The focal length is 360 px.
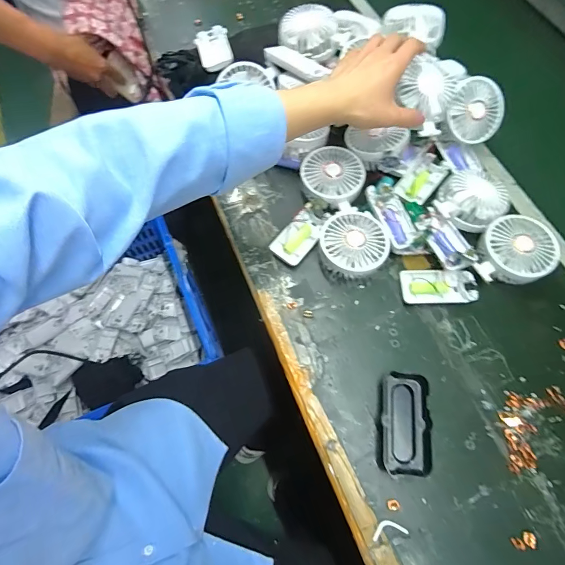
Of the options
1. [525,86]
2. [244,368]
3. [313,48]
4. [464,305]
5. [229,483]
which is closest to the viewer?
[464,305]

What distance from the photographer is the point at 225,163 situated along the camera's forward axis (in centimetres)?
33.6

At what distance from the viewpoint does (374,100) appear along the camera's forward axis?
1.283ft

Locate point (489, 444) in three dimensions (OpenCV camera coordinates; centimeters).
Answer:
(23.2, 18.1, 40.2)

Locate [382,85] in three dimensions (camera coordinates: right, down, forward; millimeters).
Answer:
(109, -214, 390)

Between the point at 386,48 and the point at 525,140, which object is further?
the point at 525,140

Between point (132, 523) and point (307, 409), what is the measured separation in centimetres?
24.7

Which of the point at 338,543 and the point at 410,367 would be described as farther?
the point at 338,543

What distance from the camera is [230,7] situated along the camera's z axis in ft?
2.253

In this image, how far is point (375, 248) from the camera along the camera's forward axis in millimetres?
449

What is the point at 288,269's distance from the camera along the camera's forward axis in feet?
1.594

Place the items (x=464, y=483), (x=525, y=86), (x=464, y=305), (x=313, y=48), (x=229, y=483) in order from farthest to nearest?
1. (x=229, y=483)
2. (x=525, y=86)
3. (x=313, y=48)
4. (x=464, y=305)
5. (x=464, y=483)

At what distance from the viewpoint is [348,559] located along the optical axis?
1.720 feet

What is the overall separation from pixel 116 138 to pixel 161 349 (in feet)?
2.432

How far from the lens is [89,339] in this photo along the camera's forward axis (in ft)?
2.883

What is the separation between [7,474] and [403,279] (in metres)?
0.434

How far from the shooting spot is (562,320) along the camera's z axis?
0.451m

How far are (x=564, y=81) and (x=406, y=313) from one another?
638 mm

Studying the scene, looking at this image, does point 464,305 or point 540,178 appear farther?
point 540,178

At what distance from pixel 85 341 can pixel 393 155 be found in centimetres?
80.8

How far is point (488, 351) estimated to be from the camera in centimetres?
44.1

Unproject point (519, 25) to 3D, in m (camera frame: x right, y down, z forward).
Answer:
(0.474, -0.514, 0.718)

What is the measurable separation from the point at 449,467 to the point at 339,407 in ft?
0.438
